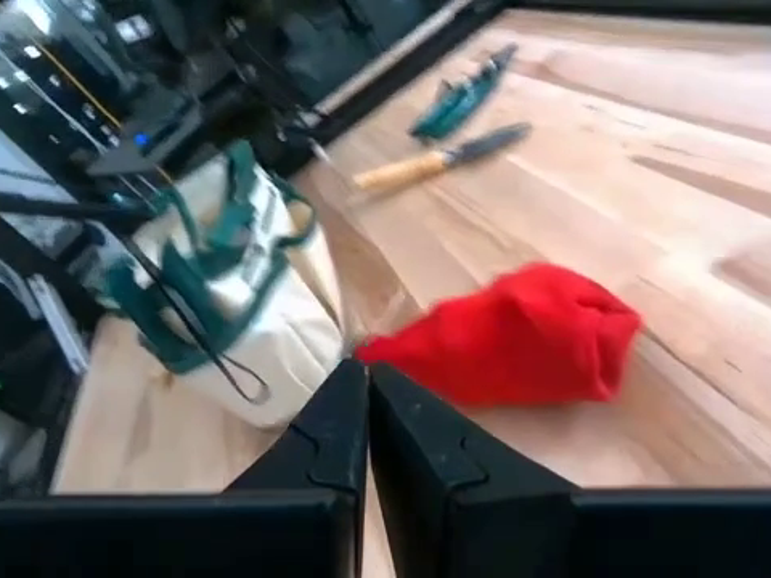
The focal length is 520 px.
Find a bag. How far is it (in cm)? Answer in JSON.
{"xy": [236, 248], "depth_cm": 31.1}
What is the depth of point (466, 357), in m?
0.260
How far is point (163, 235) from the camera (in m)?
0.407
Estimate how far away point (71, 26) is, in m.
3.258
